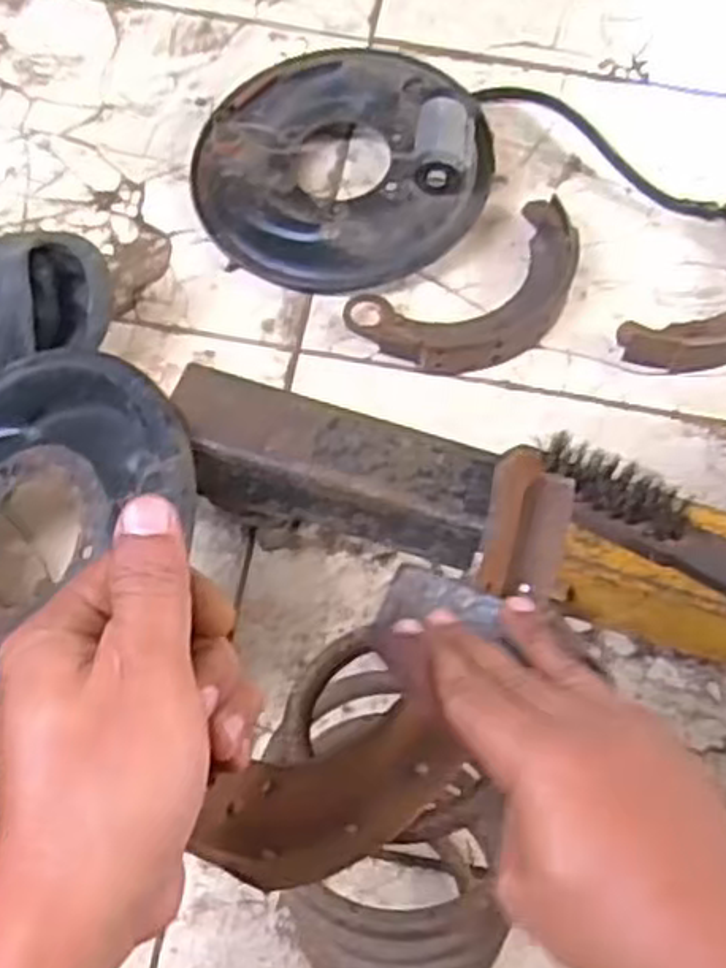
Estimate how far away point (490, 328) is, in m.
0.913
